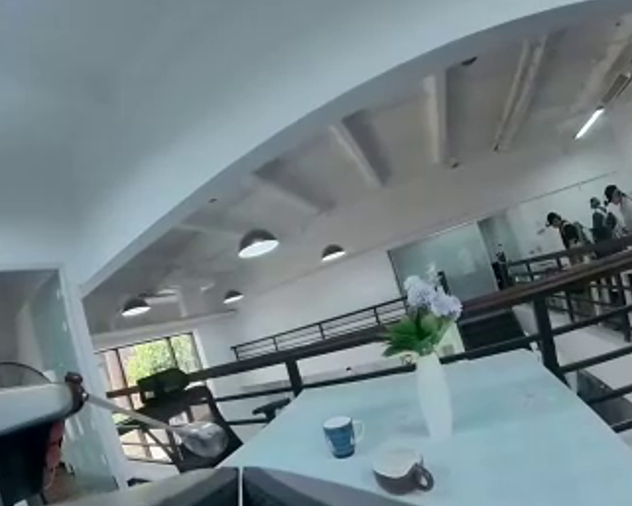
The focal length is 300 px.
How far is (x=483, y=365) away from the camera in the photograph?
113.9 centimetres

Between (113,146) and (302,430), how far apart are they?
2.892 metres

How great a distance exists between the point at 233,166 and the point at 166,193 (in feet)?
2.016

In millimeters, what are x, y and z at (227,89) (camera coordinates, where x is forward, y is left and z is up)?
(1931, 549, 1143)

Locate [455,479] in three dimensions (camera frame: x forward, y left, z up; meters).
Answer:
(0.486, -0.308, -0.426)

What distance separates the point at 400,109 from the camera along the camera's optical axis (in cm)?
468.0

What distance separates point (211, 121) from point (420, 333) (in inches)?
75.65

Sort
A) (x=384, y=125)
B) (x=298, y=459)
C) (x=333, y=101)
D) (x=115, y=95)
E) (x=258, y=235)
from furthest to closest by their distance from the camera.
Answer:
(x=384, y=125) → (x=258, y=235) → (x=115, y=95) → (x=333, y=101) → (x=298, y=459)

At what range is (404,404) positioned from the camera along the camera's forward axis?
0.967m

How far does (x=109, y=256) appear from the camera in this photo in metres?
2.292

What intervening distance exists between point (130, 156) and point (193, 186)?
0.908 meters

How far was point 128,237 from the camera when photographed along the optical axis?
2.199m

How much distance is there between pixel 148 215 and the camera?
211.5 centimetres

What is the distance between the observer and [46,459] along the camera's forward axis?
0.143m

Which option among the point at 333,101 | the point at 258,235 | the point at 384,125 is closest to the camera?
the point at 333,101

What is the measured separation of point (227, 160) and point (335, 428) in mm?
1690

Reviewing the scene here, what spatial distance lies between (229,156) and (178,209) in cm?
59.6

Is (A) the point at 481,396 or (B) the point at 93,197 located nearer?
(A) the point at 481,396

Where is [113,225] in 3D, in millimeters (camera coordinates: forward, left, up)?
(2314, 1792, 324)

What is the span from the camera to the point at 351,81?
1.607m

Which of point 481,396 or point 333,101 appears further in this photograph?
point 333,101

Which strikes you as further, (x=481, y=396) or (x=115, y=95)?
(x=115, y=95)

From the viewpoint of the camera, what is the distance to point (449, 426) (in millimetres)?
673
